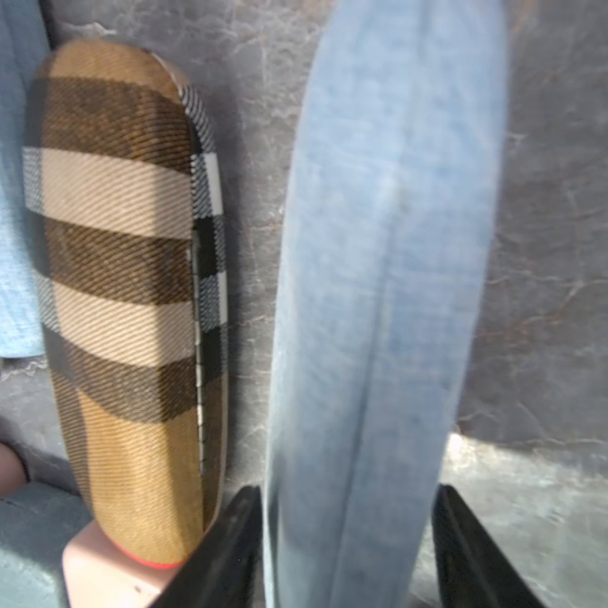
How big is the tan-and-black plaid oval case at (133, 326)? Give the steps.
True span ≈ 14.7 cm
Opposite edges: (109, 40), (155, 568)
Span in pixels = √((155 − 109)² + (568 − 40)²) = 530 px
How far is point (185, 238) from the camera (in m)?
0.09
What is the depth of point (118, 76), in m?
0.08
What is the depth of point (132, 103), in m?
0.08
